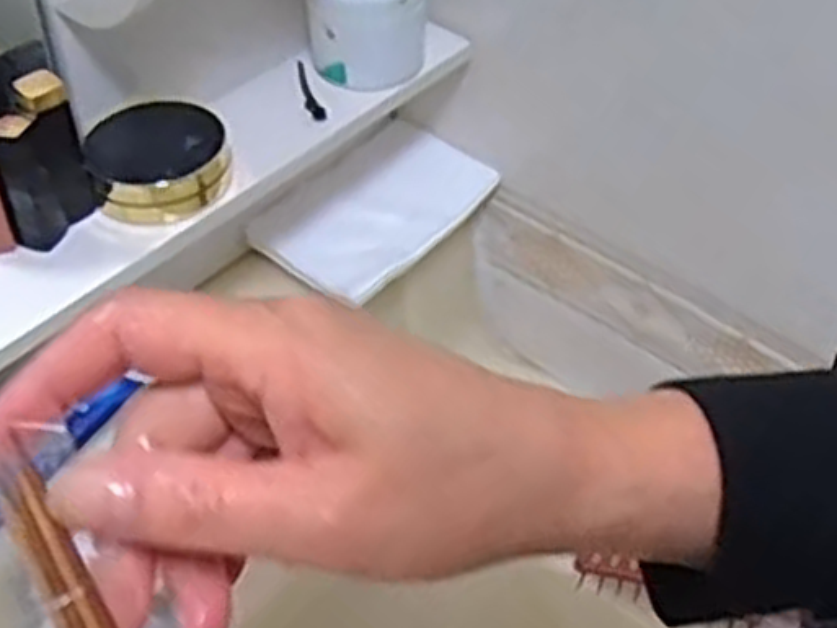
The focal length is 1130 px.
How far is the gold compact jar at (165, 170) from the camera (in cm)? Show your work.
Edge pixels: (81, 152), (231, 152)
Physical size ≈ 8.0 cm
Size in the image = 231 - 81 = 150 px
Depth = focal length · physical size / size in the image = 1130 · 8.0 / 150 = 60.3 cm
